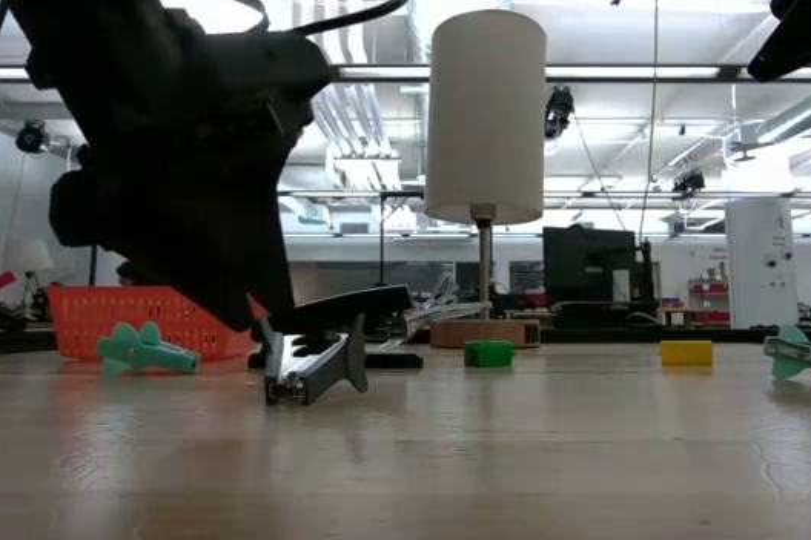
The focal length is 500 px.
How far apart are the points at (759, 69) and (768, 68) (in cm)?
0.4
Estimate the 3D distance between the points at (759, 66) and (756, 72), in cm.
0.3
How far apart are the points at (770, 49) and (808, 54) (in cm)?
2.8
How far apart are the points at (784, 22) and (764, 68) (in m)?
0.02
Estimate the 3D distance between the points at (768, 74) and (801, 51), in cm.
2.0
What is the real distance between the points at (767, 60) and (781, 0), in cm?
10.0
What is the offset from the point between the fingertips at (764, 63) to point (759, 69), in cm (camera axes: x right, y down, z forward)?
0.2, 0.0, 0.6
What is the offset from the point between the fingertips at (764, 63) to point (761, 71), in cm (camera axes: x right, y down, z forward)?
0.3, 0.1, 0.6
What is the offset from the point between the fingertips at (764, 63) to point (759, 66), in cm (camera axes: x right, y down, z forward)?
0.2, -0.1, 0.6
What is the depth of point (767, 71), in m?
0.23
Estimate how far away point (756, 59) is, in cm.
22.9
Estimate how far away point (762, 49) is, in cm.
21.4
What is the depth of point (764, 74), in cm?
22.8
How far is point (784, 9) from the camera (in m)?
0.30
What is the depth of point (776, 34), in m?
0.21
